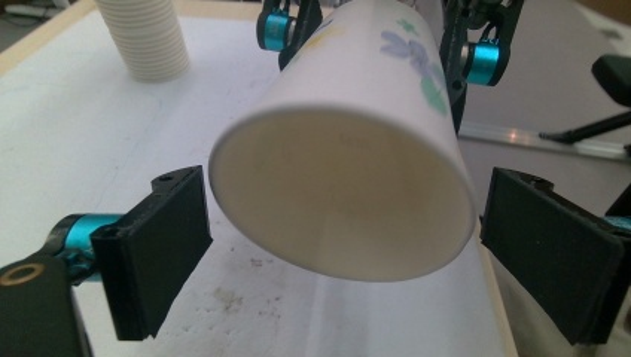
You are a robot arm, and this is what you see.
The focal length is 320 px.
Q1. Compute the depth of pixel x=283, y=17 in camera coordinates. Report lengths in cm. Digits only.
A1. 14.3

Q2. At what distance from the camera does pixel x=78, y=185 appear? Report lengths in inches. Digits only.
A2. 10.7

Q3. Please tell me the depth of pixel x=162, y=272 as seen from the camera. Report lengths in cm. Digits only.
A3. 7.6

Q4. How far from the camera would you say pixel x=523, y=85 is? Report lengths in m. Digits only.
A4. 1.556

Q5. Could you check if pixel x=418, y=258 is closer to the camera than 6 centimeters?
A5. No

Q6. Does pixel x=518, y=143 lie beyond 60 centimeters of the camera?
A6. Yes

